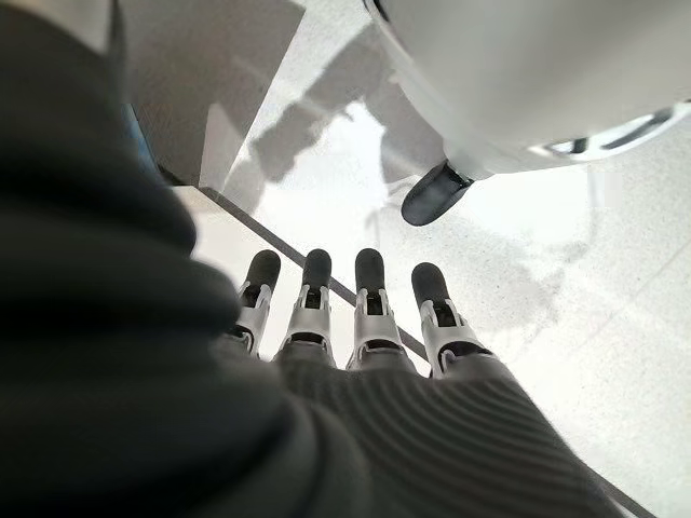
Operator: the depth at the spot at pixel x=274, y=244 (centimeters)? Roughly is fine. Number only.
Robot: 59
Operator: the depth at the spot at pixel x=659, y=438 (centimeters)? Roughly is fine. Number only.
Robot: 49
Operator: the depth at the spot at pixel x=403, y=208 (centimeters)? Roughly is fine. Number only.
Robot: 54
